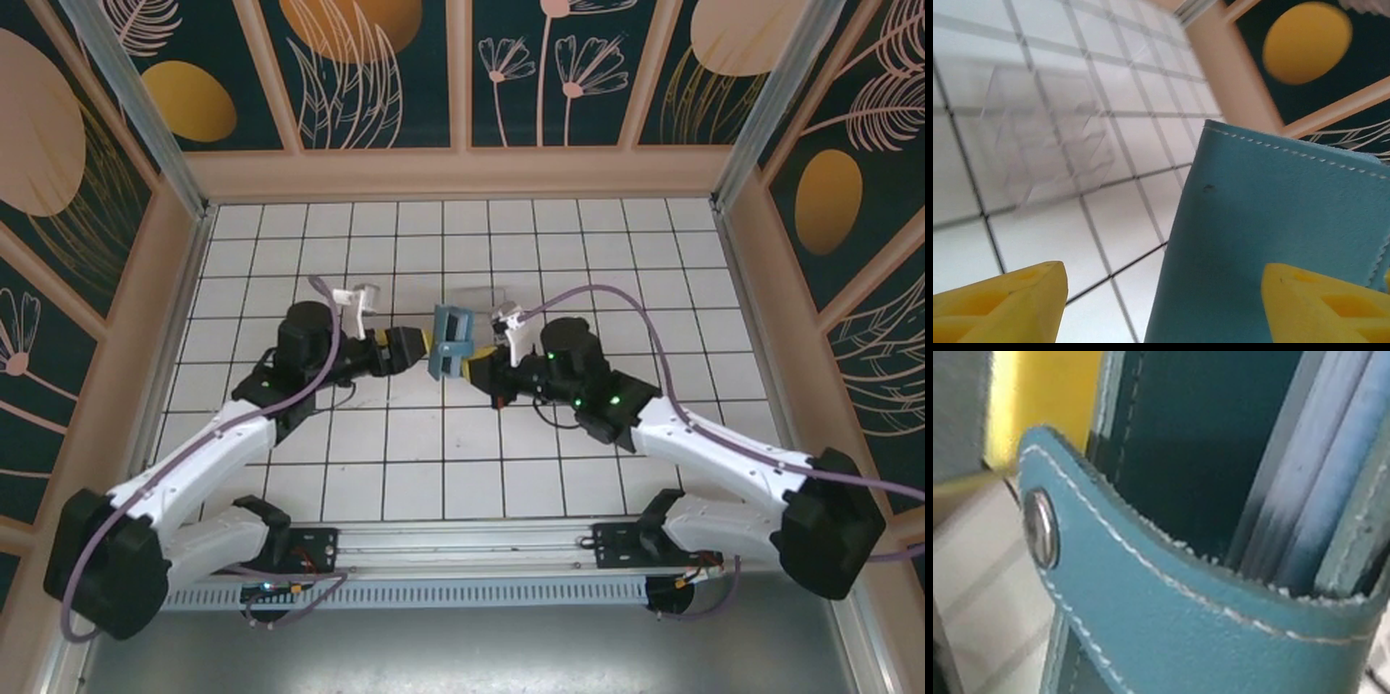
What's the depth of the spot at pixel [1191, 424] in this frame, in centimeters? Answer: 9.2 centimeters
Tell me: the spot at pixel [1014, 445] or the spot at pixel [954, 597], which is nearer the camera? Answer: The spot at pixel [1014, 445]
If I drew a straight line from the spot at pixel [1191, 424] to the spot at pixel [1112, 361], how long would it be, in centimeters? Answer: 1.3 centimeters
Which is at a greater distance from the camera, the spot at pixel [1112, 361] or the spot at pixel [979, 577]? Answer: The spot at pixel [979, 577]
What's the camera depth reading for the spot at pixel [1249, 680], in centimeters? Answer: 6.0 centimeters
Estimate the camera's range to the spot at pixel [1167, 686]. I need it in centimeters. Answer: 6.7 centimeters
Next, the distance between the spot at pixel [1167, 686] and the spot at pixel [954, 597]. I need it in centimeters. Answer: 53.7 centimeters
